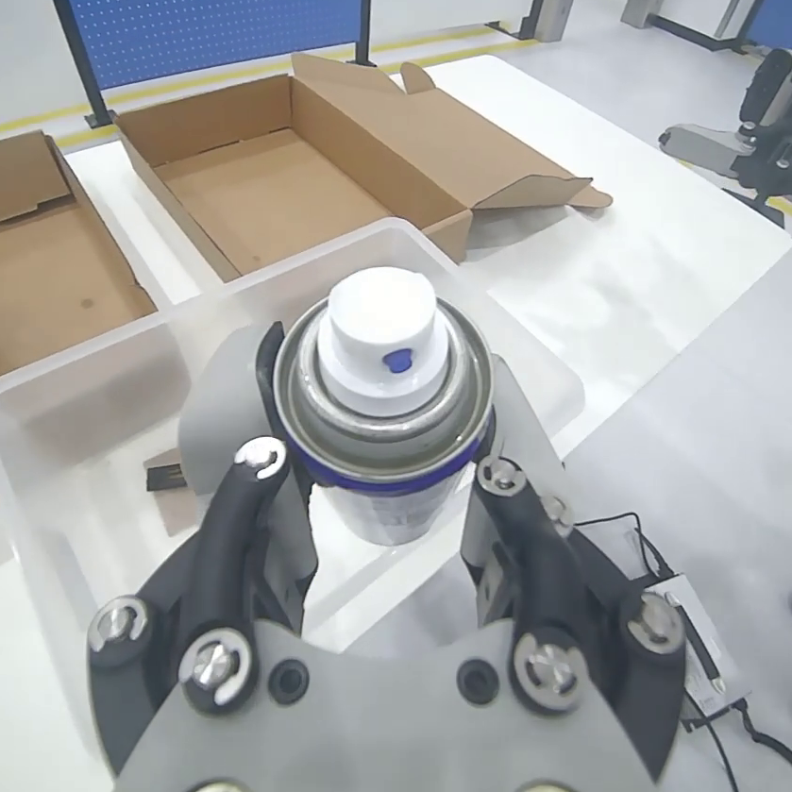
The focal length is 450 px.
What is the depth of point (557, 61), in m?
2.867
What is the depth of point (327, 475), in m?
0.098
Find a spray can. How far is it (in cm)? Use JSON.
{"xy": [380, 375], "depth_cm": 8.9}
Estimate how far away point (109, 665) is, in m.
0.066
